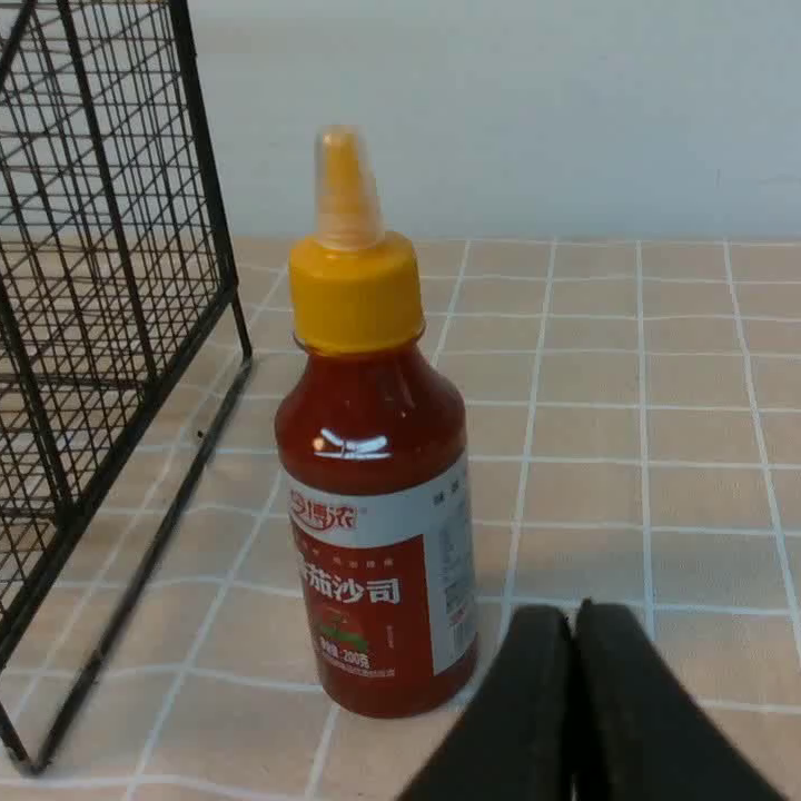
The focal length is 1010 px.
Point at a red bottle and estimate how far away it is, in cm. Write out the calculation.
Position in the image: (379, 502)
Endpoints: (274, 428), (466, 417)
Size in the image = √((466 - 274)² + (428 - 417)²) = 192 px
Real size ≈ 5.2 cm
Distance = focal length × real size / size in the image = 1010 × 5.2 / 192 = 27.4 cm
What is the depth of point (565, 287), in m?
0.552
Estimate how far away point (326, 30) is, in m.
0.553
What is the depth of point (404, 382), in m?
0.264
